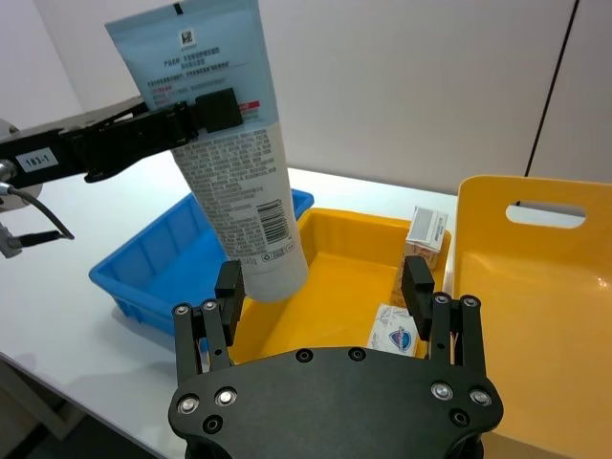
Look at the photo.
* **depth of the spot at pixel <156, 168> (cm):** 74
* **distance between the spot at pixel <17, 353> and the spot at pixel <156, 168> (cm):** 41
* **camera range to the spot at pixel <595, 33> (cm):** 41
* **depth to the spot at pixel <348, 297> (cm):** 45
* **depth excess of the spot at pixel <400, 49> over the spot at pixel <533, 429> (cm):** 17
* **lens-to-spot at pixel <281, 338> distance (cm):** 41
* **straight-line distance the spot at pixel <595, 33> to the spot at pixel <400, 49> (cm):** 21
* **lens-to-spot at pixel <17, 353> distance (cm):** 43
